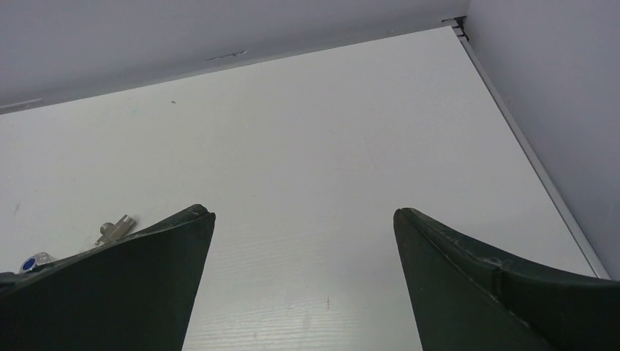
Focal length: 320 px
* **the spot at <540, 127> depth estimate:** 17.9 inches
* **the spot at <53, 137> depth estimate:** 25.0 inches
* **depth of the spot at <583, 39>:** 14.6 inches
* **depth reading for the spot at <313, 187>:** 18.4 inches
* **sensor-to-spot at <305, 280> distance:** 15.6 inches
